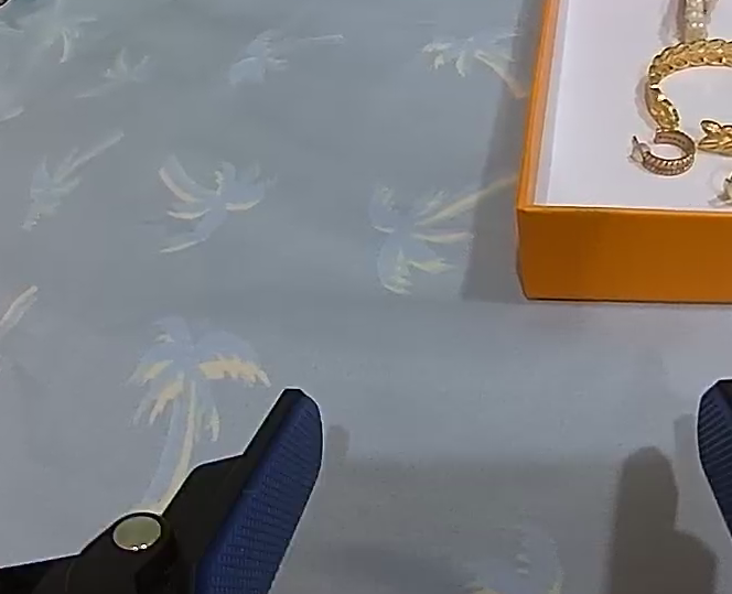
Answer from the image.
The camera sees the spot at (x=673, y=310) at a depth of 151 mm.
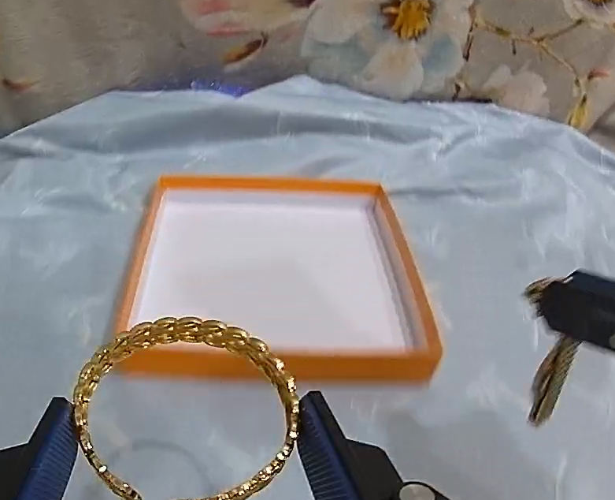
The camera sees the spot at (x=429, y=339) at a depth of 314 mm.
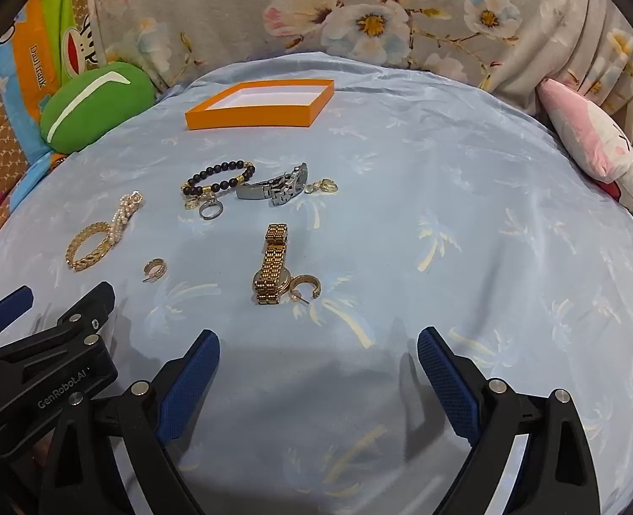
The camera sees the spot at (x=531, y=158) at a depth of 318 mm.
